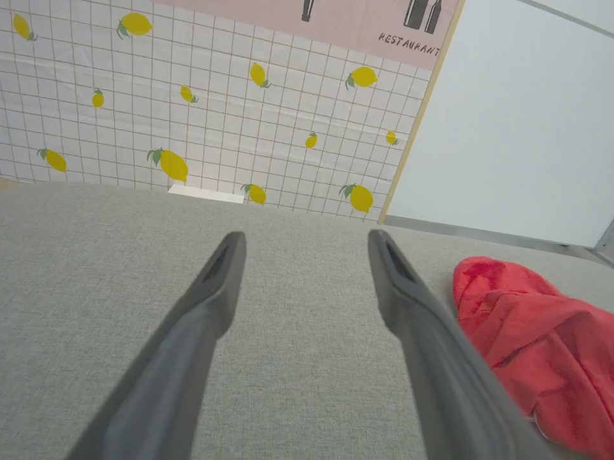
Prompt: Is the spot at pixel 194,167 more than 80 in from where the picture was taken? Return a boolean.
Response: False

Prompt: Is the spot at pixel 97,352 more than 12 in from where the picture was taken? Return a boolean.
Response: False

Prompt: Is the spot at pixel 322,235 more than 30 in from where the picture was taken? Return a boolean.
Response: False

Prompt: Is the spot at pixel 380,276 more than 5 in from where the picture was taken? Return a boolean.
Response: False

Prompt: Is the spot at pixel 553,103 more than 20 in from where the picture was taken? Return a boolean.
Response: True

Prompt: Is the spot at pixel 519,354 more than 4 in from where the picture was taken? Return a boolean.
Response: True

